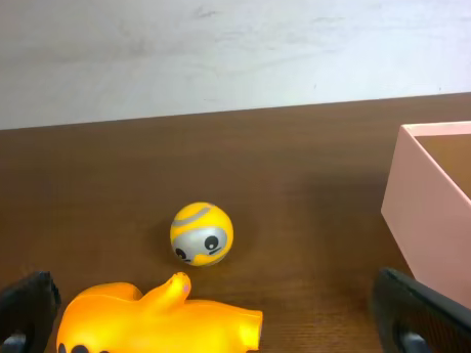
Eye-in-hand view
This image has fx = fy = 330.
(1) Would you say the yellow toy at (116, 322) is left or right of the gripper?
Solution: Left.
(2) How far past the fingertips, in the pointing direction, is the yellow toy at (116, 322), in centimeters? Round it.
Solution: ~8 cm.
